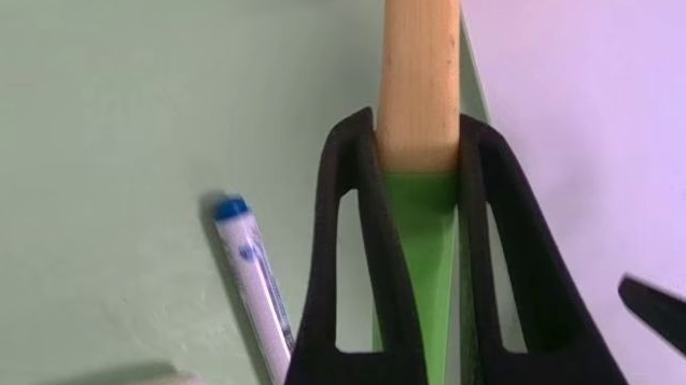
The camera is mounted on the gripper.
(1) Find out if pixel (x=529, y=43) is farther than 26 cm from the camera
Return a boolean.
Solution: true
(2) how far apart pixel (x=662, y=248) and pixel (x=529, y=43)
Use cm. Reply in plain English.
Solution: Taking depth into account, pixel (x=662, y=248) and pixel (x=529, y=43) are 20 cm apart.
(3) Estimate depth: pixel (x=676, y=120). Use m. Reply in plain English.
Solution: Pixel (x=676, y=120) appears at a camera distance of 0.53 m.
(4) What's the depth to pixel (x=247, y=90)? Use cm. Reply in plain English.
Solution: The depth of pixel (x=247, y=90) is 32 cm.
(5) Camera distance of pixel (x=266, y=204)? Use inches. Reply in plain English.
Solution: Pixel (x=266, y=204) sits 13 in from the camera.
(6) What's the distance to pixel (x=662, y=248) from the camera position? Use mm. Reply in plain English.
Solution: Pixel (x=662, y=248) appears at a camera distance of 516 mm.
